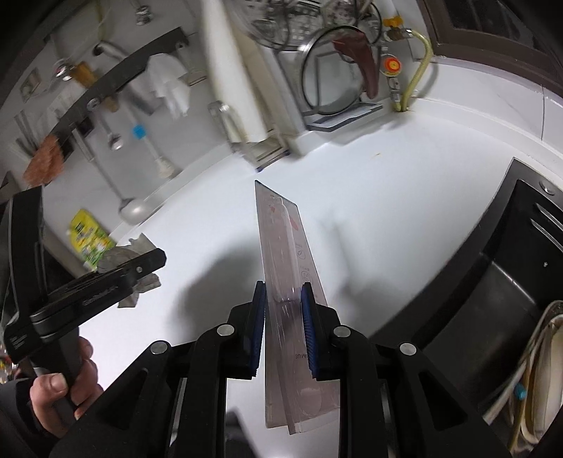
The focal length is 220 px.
> distance from camera to the spot at 419,334 in centimetres? Leave out the unit.
13.9
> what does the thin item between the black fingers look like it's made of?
Clear plastic
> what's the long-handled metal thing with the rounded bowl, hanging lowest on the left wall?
It looks like a ladle.
> Now determine: the spot at 289,268 or the spot at 226,138, which is farther from the camera?
spot at 226,138
> Depth order question: does the spot at 453,155 come after the spot at 168,364 going away from the camera?
Yes
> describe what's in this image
A gripper holds a thin, pale, see-through item over a white kitchen counter, with hanging utensils on the left, a dark sink on the right, and a hand on another black device at the left edge.
